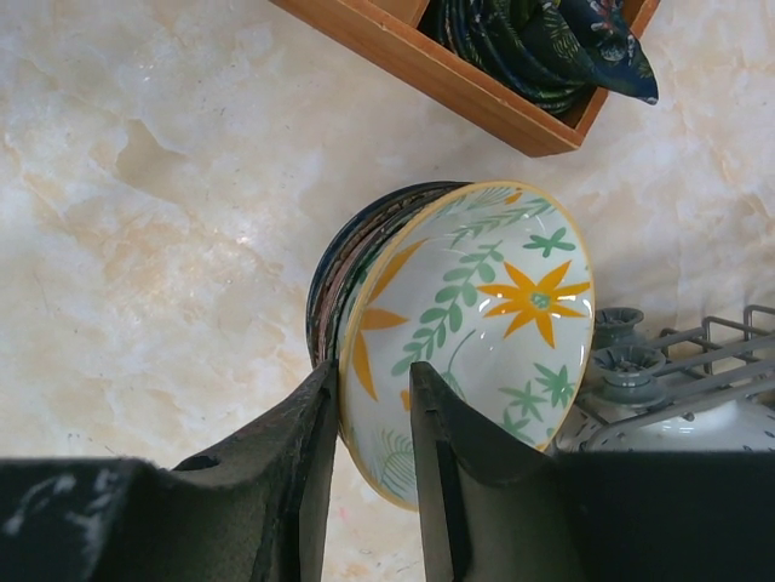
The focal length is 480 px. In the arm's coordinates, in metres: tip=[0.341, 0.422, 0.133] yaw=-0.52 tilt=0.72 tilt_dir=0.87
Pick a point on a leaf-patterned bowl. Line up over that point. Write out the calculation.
Leaf-patterned bowl: pixel (480, 291)
Where the gripper would land: (345, 298)
Error right in the image ≈ 0.044 m
Error up in the image ≈ 0.016 m
Image right, in the arm's axes = (cos(yaw), sin(yaw)) = (cos(-0.52), sin(-0.52)) = (0.868, -0.497)
Image up, in the arm's axes = (-sin(yaw), cos(yaw)) = (0.497, 0.868)
Move = error right · image right + error up · image up = 0.044 · (0.868, -0.497) + 0.016 · (0.497, 0.868) = (0.046, -0.008) m
New position = tip + move = (0.341, 0.422) + (0.046, -0.008) = (0.387, 0.414) m
Distance to move = √(0.046² + (-0.008)²) = 0.047 m
Lined up to begin with (within 0.02 m)? 0.047 ≥ 0.02, so no
